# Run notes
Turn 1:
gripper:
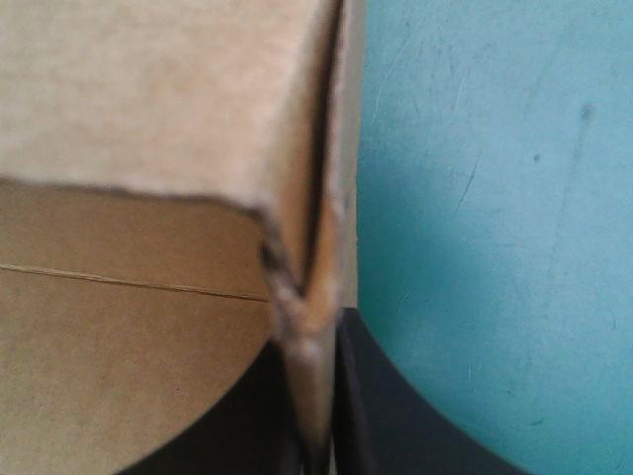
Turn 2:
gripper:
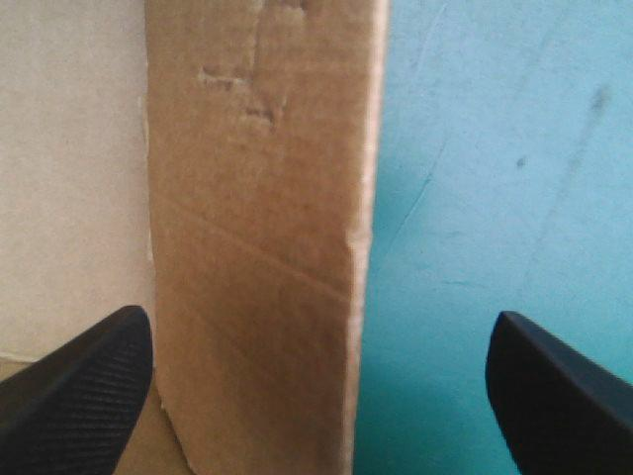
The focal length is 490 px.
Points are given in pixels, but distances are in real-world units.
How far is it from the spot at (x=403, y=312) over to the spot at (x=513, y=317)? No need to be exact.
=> around 0.10 m
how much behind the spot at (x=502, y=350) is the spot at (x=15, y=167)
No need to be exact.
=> around 0.07 m
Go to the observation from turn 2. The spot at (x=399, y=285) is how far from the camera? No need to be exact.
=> around 0.21 m
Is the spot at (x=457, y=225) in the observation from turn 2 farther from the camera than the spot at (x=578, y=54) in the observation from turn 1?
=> no
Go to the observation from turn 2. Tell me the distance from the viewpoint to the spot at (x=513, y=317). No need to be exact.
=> around 0.11 m
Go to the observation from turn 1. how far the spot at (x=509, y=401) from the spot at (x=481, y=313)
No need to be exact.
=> around 0.05 m
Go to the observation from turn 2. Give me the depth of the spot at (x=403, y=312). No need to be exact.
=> around 0.21 m
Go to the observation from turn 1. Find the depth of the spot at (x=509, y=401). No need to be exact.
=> around 0.29 m
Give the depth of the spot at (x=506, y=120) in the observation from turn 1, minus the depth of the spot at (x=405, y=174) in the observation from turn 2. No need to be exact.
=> 0.10 m
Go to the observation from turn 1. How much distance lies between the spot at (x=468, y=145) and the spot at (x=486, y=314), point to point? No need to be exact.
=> around 0.10 m
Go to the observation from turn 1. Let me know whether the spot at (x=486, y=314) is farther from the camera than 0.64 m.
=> no
